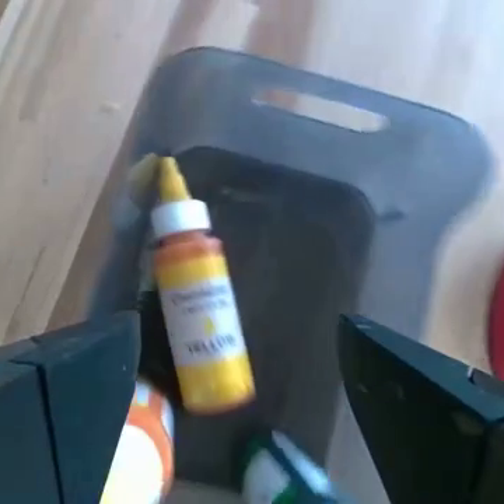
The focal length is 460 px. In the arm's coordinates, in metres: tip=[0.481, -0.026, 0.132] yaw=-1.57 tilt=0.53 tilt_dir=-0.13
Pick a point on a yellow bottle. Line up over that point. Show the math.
Yellow bottle: pixel (200, 322)
Going straight down, the gripper lands at: (208, 330)
Offset right in the image ≈ -0.003 m
Offset up in the image ≈ 0.004 m
Image right, in the arm's axes = (cos(yaw), sin(yaw)) = (cos(-1.57), sin(-1.57)) = (0.001, -1.000)
Image up, in the arm's axes = (-sin(yaw), cos(yaw)) = (1.000, 0.001)
Move = offset right × image right + offset up × image up = -0.003 × (0.001, -1.000) + 0.004 × (1.000, 0.001) = (0.004, 0.003) m
Goal = tip + move = (0.481, -0.026) + (0.004, 0.003) = (0.485, -0.023) m
Distance to move = √(0.004² + 0.003²) = 0.005 m
Lined up to begin with (within 0.02 m)? 0.005 < 0.02, so yes
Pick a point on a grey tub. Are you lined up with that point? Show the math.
Grey tub: pixel (417, 168)
Going straight down, the gripper lands at: (208, 330)
Offset right in the image ≈ 0.124 m
Offset up in the image ≈ 0.093 m
Image right, in the arm's axes = (cos(yaw), sin(yaw)) = (cos(-1.57), sin(-1.57)) = (0.001, -1.000)
Image up, in the arm's axes = (-sin(yaw), cos(yaw)) = (1.000, 0.001)
Move = offset right × image right + offset up × image up = 0.124 × (0.001, -1.000) + 0.093 × (1.000, 0.001) = (0.093, -0.124) m
Goal = tip + move = (0.481, -0.026) + (0.093, -0.124) = (0.574, -0.150) m
Distance to move = √(0.093² + (-0.124)²) = 0.155 m
Lined up (within 0.02 m)? 0.155 ≥ 0.02, so no
